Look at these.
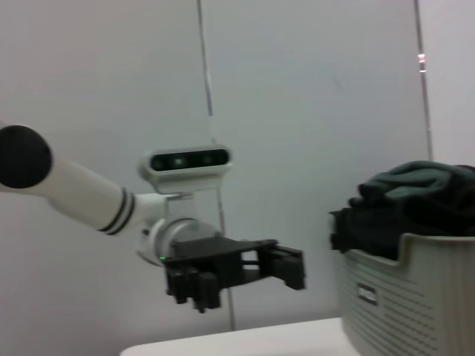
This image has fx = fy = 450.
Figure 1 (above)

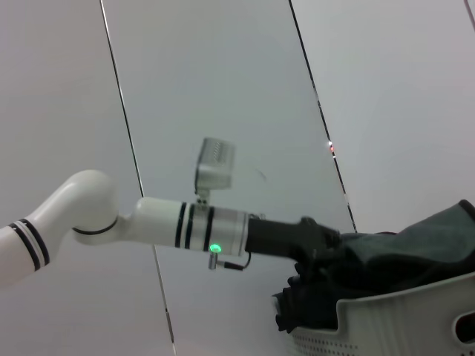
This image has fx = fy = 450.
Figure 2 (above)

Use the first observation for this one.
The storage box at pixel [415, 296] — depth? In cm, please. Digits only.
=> 46.5
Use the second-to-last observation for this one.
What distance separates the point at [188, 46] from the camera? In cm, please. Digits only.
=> 76.0
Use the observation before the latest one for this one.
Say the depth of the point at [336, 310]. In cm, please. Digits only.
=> 79.5
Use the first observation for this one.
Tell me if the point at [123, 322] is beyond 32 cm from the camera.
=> Yes.
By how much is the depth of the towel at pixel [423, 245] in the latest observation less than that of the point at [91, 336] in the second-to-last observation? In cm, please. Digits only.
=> 26.7
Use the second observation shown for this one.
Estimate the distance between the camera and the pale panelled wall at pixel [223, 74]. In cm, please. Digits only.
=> 90.0
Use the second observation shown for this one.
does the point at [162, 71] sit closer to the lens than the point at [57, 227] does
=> No.
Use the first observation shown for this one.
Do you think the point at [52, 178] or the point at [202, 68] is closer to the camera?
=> point at [52, 178]
